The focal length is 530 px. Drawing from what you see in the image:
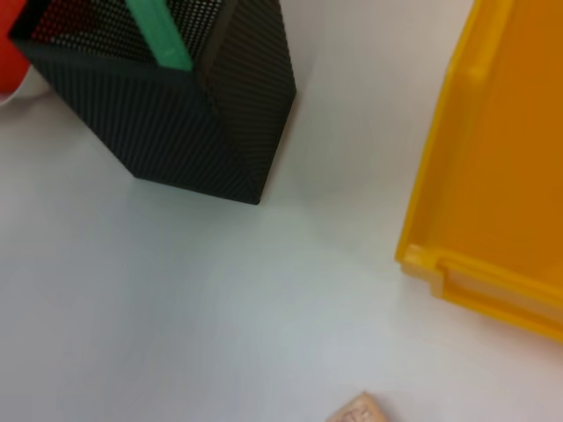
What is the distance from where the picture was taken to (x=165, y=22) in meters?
0.229

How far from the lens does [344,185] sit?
265 mm

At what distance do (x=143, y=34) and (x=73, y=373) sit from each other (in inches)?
6.17

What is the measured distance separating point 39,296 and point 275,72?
15.9cm

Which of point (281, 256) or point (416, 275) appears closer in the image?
point (416, 275)

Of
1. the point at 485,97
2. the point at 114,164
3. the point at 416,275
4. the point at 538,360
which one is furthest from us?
the point at 114,164

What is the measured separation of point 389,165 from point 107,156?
0.496ft

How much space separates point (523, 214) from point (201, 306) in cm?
15.4

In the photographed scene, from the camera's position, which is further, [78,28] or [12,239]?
[12,239]

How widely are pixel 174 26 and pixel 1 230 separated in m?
0.144

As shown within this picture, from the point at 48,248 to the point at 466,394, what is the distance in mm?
211

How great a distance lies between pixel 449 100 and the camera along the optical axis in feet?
0.488

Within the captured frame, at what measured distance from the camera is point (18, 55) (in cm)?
27.3

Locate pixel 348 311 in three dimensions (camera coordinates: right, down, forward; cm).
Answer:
(2.8, 4.5, 24.1)

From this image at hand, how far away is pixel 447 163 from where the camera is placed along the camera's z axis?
16.2 cm

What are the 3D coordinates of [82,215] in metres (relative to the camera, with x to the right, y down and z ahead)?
(-0.107, 0.002, 0.280)

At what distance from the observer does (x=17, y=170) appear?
0.975 feet

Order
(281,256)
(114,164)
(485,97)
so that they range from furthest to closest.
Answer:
(114,164) > (281,256) > (485,97)

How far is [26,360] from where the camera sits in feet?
0.833

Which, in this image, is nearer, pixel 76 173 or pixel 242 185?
pixel 242 185

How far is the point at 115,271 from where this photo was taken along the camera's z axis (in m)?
0.265

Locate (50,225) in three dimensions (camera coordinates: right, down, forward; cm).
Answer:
(-12.4, 0.7, 28.0)

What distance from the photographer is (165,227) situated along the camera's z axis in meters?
0.270
